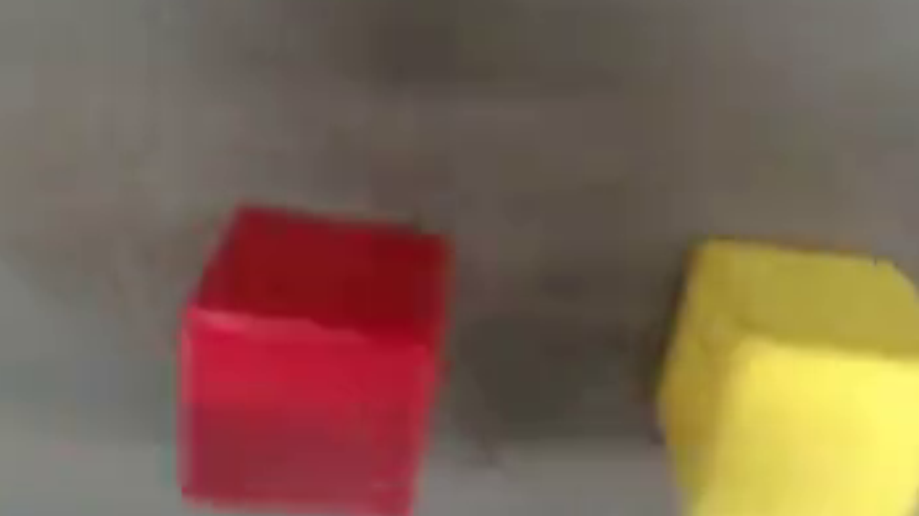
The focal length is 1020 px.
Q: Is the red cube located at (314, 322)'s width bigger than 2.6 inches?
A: No
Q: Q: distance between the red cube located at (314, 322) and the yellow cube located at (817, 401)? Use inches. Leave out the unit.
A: 4.0
